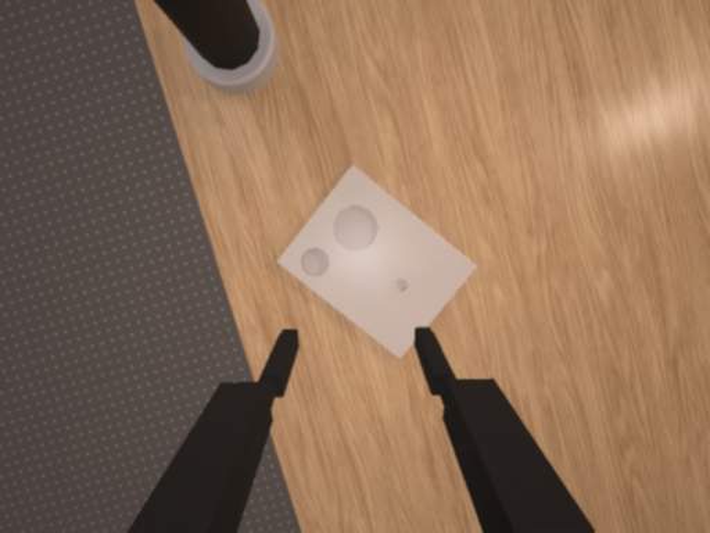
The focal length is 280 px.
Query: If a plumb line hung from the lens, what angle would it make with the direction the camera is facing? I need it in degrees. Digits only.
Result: 4
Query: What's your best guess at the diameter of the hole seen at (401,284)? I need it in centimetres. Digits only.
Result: 1.3
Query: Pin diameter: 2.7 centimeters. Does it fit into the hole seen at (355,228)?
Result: Yes
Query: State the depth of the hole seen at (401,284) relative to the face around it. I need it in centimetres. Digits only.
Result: 0.5
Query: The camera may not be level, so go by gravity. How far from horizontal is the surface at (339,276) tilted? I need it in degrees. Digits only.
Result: 0
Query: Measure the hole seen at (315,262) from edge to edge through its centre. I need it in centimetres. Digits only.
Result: 3.0
